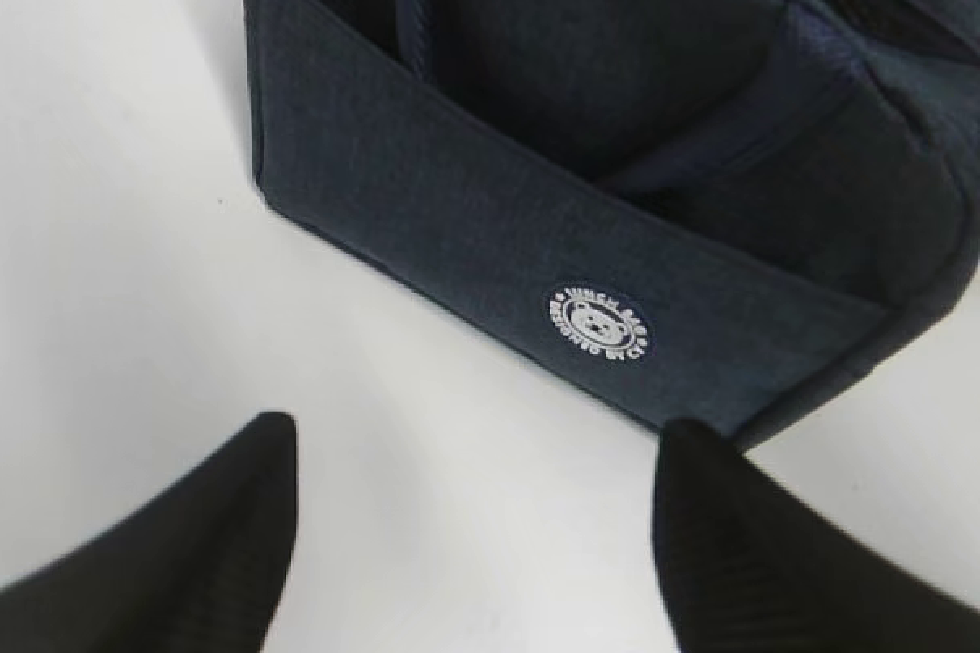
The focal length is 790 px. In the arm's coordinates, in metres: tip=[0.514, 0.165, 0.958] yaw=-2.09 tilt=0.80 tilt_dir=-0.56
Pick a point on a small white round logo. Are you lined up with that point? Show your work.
Small white round logo: pixel (594, 320)
Spot straight below the gripper: (449, 549)
Offset right in the image ~ 0.045 m
Offset up in the image ~ 0.067 m
Image right, in the arm's axes = (cos(yaw), sin(yaw)) = (cos(-2.09), sin(-2.09)) = (-0.496, -0.868)
Image up, in the arm's axes = (-sin(yaw), cos(yaw)) = (0.868, -0.496)
Move = offset right * image right + offset up * image up = 0.045 * (-0.496, -0.868) + 0.067 * (0.868, -0.496) = (0.036, -0.072) m
Goal = tip + move = (0.514, 0.165) + (0.036, -0.072) = (0.550, 0.093) m
Length of the move = sqrt(0.036**2 + (-0.072)**2) = 0.080 m
Lined up (within 0.02 m)? 0.080 >= 0.02, so no
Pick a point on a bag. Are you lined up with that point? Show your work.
Bag: pixel (650, 123)
Spot straight below the gripper: (449, 549)
Offset right in the image ~ 0.047 m
Offset up in the image ~ 0.095 m
Image right, in the arm's axes = (cos(yaw), sin(yaw)) = (cos(-2.09), sin(-2.09)) = (-0.496, -0.868)
Image up, in the arm's axes = (-sin(yaw), cos(yaw)) = (0.868, -0.496)
Move = offset right * image right + offset up * image up = 0.047 * (-0.496, -0.868) + 0.095 * (0.868, -0.496) = (0.059, -0.088) m
Goal = tip + move = (0.514, 0.165) + (0.059, -0.088) = (0.573, 0.077) m
Length of the move = sqrt(0.059**2 + (-0.088)**2) = 0.106 m
Lined up (within 0.02 m)? 0.106 >= 0.02, so no
